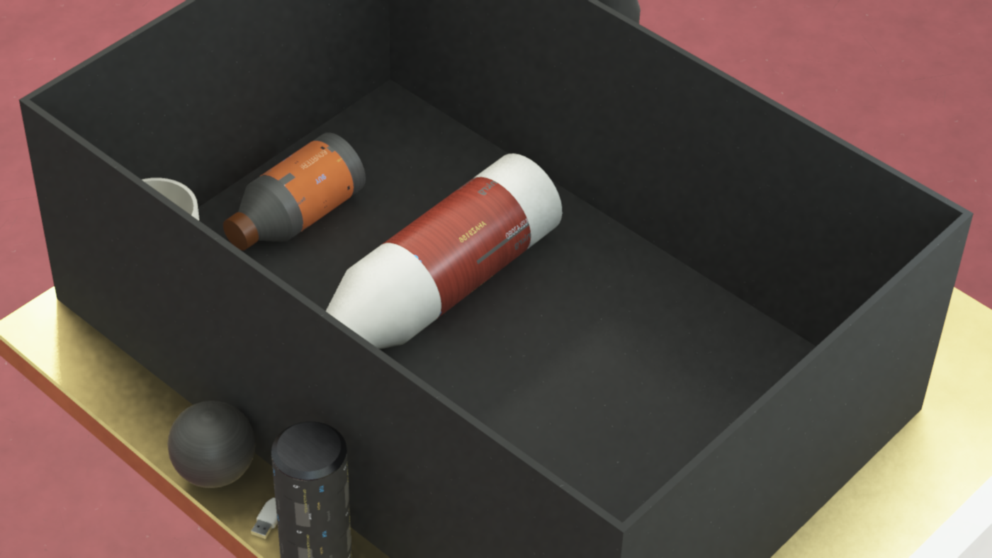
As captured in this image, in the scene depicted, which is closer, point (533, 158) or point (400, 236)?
point (400, 236)

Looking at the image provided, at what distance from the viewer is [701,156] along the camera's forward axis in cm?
166.9

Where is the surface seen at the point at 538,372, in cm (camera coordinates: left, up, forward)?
(-3.5, -7.6, 167.1)

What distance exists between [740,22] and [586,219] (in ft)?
4.20

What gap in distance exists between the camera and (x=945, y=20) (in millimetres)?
3018

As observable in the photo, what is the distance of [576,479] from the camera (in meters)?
1.59

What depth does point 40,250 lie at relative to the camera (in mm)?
2643

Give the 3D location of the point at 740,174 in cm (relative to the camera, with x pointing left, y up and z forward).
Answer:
(-19.7, 8.4, 164.8)

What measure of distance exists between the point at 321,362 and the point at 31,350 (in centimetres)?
34.4

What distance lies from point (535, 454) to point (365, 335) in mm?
165

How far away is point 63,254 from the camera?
5.448 ft

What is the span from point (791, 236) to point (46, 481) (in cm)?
109.0

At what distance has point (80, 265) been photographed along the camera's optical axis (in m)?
1.65

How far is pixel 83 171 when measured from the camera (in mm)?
1552

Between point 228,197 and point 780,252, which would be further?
point 228,197

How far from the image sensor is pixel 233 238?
173.7cm

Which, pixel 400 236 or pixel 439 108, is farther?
pixel 439 108
